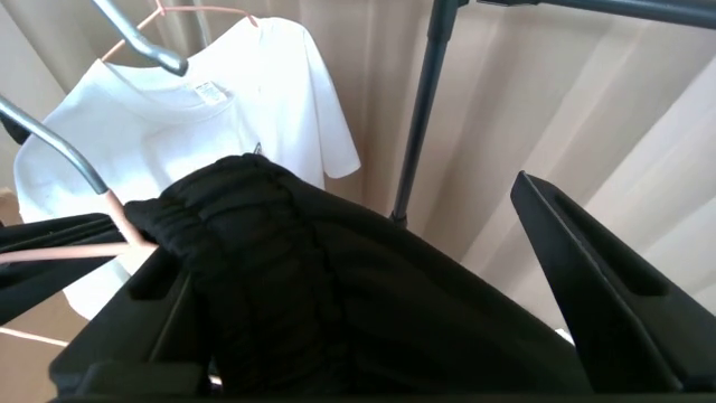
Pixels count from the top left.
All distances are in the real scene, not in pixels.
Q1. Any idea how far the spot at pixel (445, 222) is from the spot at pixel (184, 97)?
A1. about 71.8 cm

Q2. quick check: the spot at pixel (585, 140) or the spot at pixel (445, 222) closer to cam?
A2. the spot at pixel (585, 140)

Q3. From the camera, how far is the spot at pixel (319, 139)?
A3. about 70.8 cm

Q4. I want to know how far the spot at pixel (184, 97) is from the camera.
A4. about 45.5 cm

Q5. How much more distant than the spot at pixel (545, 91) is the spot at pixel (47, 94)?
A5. about 31.4 cm

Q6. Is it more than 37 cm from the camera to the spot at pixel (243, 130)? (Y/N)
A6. Y

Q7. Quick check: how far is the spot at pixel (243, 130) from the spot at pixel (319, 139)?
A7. about 18.7 cm

